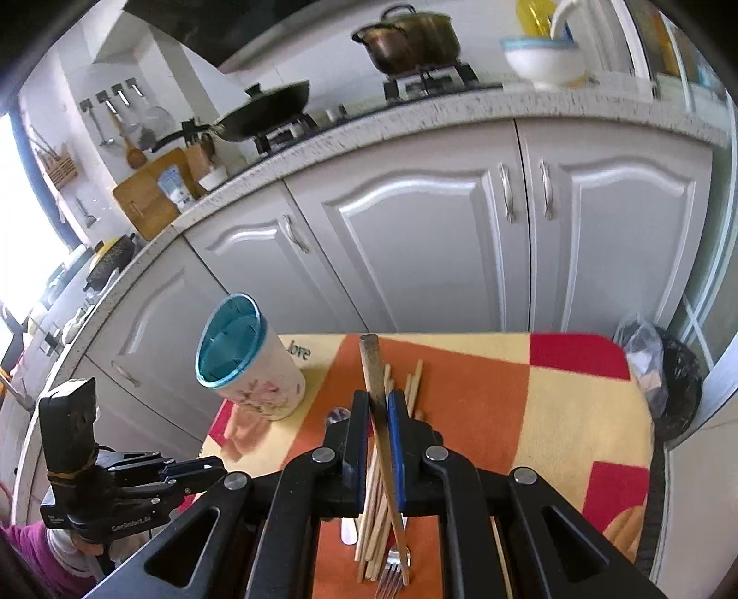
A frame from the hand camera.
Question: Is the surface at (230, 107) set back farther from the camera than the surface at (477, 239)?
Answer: Yep

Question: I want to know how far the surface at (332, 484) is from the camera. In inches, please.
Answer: 2.8 in

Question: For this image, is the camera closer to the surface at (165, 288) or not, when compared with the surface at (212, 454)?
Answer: Nope

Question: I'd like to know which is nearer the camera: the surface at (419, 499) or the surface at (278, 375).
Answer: The surface at (419, 499)

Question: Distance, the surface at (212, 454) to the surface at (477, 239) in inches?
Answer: 23.6 in

